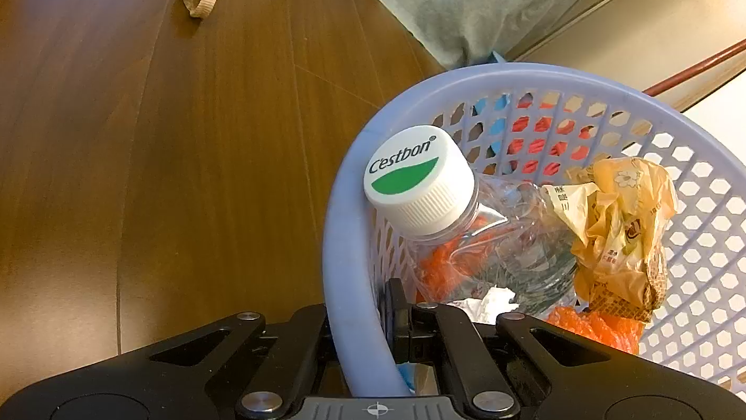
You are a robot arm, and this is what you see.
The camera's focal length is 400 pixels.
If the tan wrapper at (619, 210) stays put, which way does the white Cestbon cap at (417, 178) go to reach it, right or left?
Right
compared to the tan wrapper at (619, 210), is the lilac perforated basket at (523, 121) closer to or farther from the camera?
Farther
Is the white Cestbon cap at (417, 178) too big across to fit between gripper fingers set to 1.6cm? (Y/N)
Y
